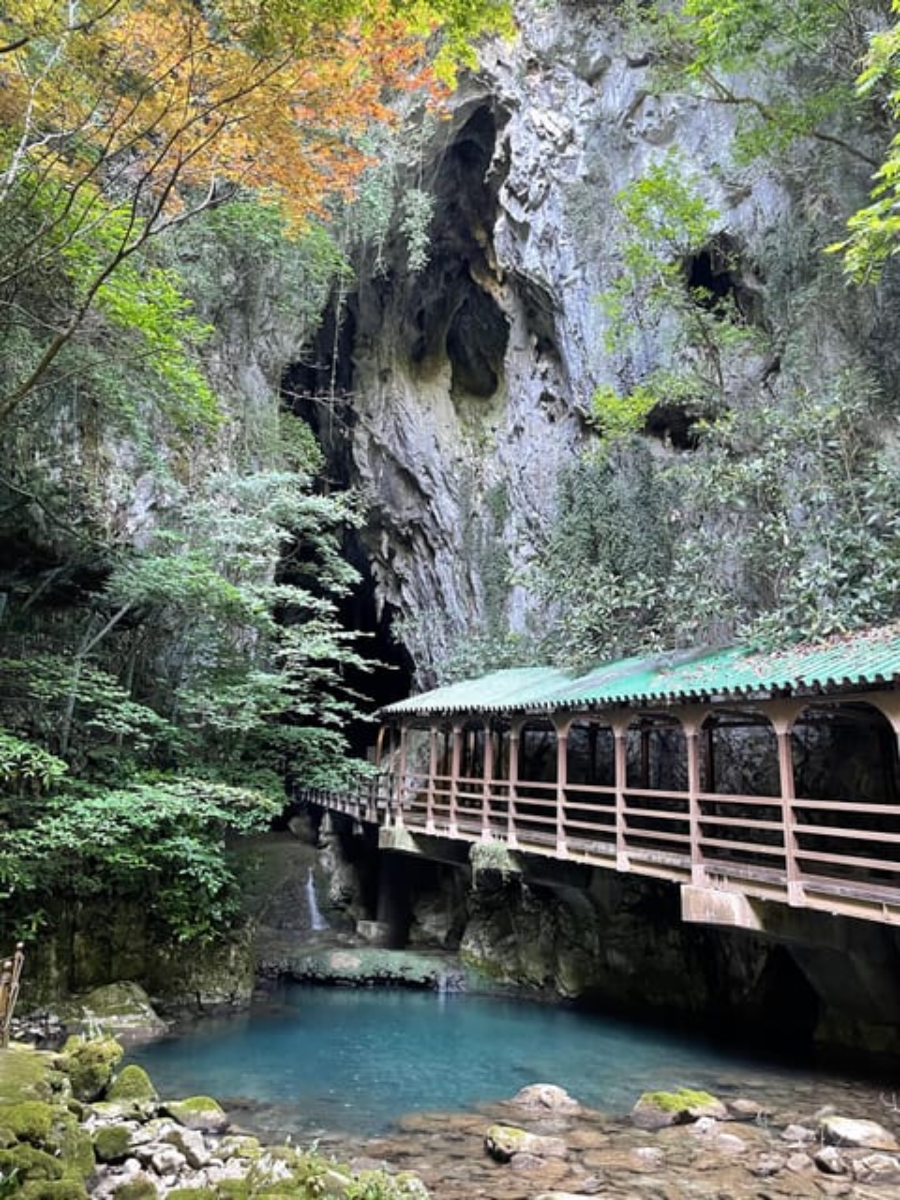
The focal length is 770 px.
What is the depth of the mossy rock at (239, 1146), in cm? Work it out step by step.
Edges: (218, 1148), (260, 1148)
Physical size ~ 32.9 cm
Apparent size = 260 - 218 = 42 px
Depth = focal length * physical size / apparent size = 770 * 32.9 / 42 = 603.2 cm
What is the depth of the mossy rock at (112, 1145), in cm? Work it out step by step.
Edges: (112, 1125), (112, 1165)
Physical size ~ 28.8 cm
Apparent size = 1165 - 1125 = 40 px
Depth = focal length * physical size / apparent size = 770 * 28.8 / 40 = 554.4 cm
